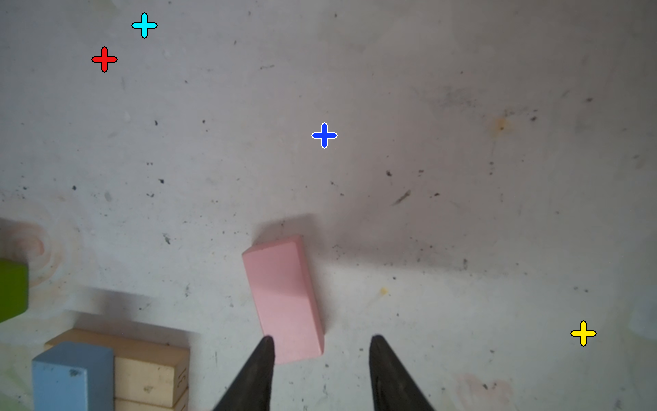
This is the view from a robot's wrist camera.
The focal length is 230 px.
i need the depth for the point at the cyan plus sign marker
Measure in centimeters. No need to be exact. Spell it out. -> twelve centimetres
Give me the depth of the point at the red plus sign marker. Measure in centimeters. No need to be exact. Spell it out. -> twelve centimetres
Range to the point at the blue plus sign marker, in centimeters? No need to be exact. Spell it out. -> twelve centimetres
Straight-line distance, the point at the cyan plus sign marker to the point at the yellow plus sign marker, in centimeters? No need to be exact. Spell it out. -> twenty-eight centimetres
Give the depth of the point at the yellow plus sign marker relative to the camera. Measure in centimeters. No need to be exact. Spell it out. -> thirteen centimetres
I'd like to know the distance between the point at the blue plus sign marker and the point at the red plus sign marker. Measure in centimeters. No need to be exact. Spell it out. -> twelve centimetres
